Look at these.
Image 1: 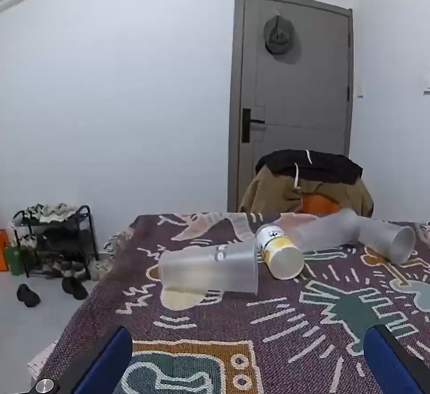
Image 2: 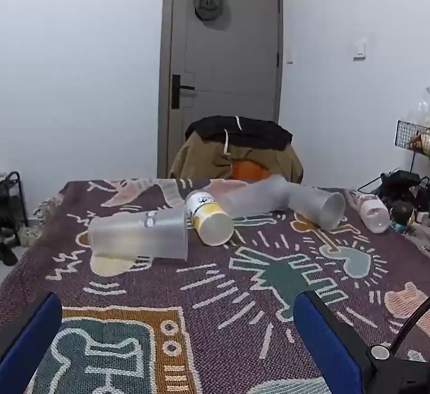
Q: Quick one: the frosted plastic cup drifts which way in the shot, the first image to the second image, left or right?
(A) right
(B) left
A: (B) left
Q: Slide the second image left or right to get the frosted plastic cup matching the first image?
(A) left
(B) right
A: (B) right
